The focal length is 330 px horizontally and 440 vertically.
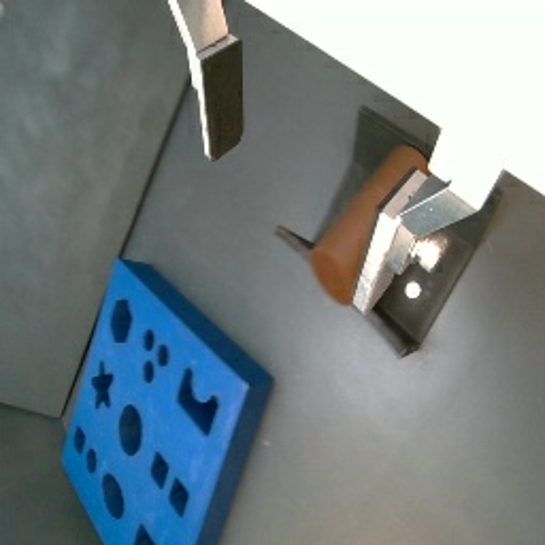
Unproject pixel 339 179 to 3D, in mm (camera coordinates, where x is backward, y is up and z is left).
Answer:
(-328, 70, -72)

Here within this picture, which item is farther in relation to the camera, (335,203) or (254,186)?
(254,186)

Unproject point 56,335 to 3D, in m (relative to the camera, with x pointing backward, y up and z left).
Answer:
(-0.507, -0.070, 0.322)

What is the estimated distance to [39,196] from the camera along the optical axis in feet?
1.468

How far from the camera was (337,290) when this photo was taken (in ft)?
0.789

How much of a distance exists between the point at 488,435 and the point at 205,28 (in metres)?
0.280

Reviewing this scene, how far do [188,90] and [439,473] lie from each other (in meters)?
0.433

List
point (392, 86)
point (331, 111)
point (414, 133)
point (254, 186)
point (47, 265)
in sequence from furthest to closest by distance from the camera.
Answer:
point (47, 265) → point (254, 186) → point (331, 111) → point (414, 133) → point (392, 86)

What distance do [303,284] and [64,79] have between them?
35.6cm

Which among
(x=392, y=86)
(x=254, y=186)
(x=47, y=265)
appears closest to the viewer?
(x=392, y=86)

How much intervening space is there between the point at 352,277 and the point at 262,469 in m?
0.206

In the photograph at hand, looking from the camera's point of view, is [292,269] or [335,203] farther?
[292,269]

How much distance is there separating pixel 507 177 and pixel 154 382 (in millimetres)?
362

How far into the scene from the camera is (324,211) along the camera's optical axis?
1.095ft

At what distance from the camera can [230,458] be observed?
0.326 meters

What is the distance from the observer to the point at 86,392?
0.434 meters

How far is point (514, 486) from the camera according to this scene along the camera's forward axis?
0.240 metres

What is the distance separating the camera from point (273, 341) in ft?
1.158

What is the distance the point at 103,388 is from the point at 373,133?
15.57 inches

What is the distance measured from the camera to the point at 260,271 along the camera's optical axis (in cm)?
36.8

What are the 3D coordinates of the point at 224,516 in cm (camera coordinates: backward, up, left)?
(-36.1, -19.8, 4.5)

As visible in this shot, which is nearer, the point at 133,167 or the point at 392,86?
the point at 392,86

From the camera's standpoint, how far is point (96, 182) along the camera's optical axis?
456 mm
